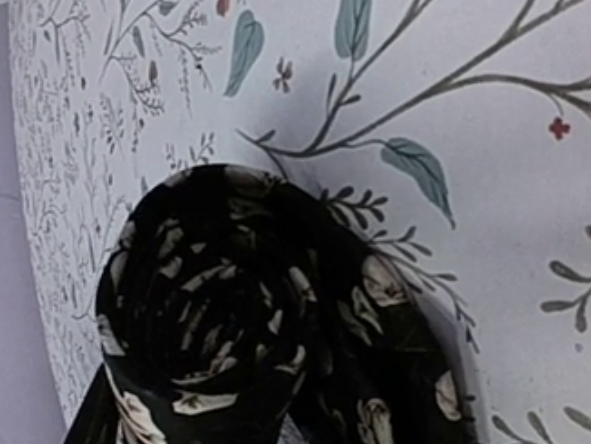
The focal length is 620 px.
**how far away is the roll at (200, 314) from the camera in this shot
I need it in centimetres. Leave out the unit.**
17.4

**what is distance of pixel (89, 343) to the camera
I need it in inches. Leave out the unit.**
19.7

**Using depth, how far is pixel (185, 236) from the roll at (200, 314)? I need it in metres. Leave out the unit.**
0.023

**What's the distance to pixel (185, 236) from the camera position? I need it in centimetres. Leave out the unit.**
17.8

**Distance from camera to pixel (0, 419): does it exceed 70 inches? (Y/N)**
N.

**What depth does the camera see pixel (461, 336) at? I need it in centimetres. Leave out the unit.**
13.4

